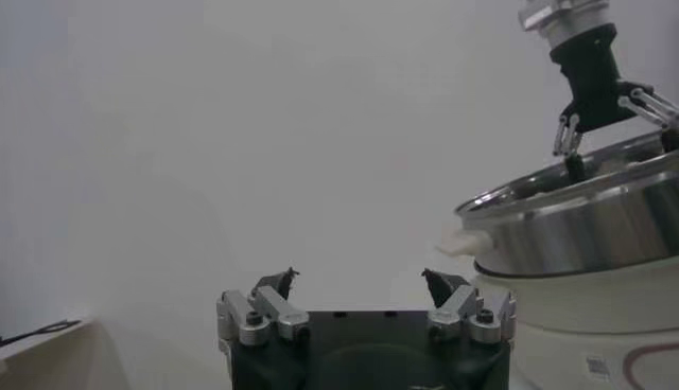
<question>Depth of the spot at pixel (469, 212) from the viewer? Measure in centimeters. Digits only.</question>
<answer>35.9</answer>
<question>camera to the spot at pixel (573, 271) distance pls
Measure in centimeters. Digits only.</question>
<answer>27.6</answer>
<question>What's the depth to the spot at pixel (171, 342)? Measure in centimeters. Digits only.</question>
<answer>65.9</answer>
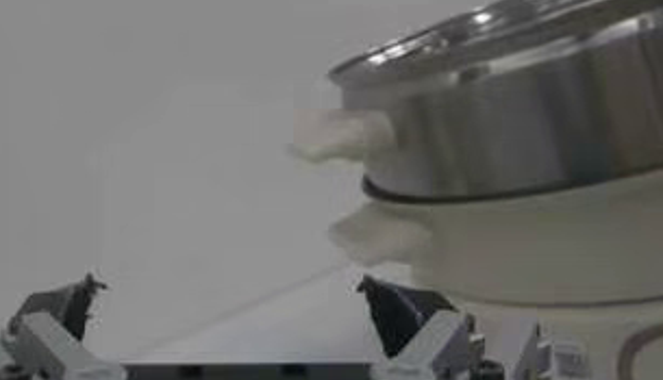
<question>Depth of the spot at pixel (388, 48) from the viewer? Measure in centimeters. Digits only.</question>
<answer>50.4</answer>
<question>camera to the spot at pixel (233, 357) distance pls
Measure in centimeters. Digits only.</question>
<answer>65.0</answer>
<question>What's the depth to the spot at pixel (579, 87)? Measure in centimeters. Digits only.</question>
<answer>29.4</answer>
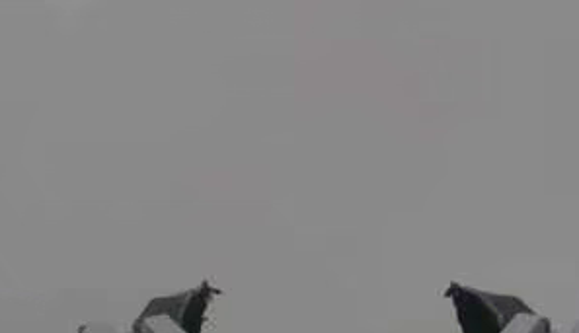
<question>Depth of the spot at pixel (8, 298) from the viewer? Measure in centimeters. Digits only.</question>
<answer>62.0</answer>
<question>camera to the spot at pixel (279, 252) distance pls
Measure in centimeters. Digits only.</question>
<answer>62.3</answer>
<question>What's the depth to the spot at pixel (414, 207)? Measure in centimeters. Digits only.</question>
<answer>62.7</answer>
